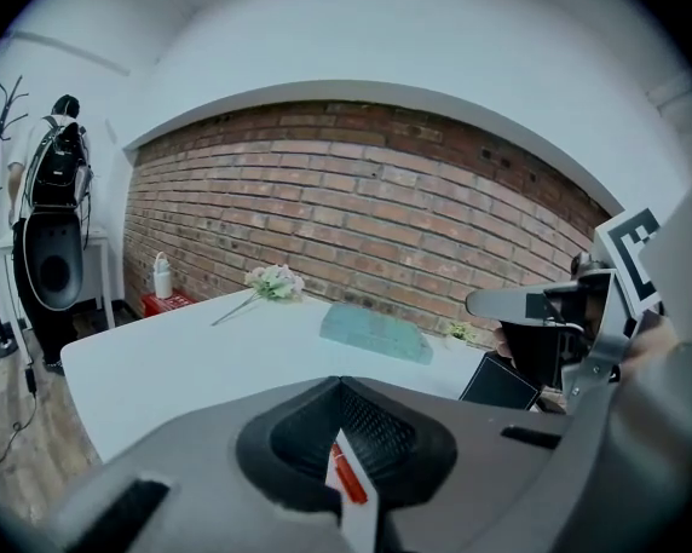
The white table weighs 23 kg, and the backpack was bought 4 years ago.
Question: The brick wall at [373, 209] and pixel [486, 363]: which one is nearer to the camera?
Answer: Pixel [486, 363]

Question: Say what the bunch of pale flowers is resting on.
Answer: The pale flowers are lying on the white table.

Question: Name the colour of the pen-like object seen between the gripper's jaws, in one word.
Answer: Red

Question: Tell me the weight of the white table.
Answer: The white table weighs 23 kg.

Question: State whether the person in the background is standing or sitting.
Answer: Standing

